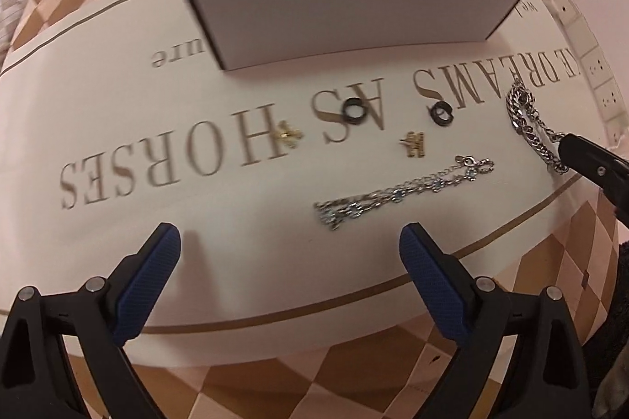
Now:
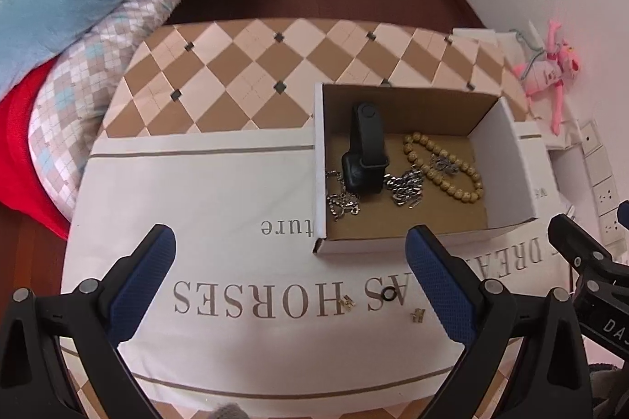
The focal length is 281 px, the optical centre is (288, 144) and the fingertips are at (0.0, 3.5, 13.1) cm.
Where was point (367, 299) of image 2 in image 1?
[320, 124]
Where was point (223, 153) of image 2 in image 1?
[114, 6]
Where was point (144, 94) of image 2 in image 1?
out of view
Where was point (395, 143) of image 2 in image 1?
out of view
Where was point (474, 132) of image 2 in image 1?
out of view
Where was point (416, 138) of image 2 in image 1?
out of view
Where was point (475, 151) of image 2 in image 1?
out of view
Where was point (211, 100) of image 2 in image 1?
out of view
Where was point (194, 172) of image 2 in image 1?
[85, 36]
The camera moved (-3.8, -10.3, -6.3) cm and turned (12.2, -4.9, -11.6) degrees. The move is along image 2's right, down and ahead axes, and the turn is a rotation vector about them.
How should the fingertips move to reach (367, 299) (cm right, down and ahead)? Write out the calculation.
Match in image 1: (320, 124)
Lens distortion: too large to triangulate
Depth by eye ~ 19.9 cm
Right of the camera ~ 6.5 cm
Down from the camera ~ 12.7 cm
Offset = (right, down, depth) - fingertips = (6.5, 12.7, 19.9) - (0.0, 3.5, 13.1) = (6.5, 9.2, 6.8) cm
Would closing now pinch that exact spot? no
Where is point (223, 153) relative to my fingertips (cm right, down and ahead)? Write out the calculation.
Match in image 1: (114, 6)
Lens distortion: too large to triangulate
Depth by eye ~ 26.8 cm
Right of the camera ~ -6.4 cm
Down from the camera ~ 0.8 cm
Offset = (right, down, depth) - fingertips = (-6.4, 0.8, 26.8) - (0.0, 3.5, 13.1) = (-6.4, -2.7, 13.7) cm
Would closing now pinch that exact spot? no
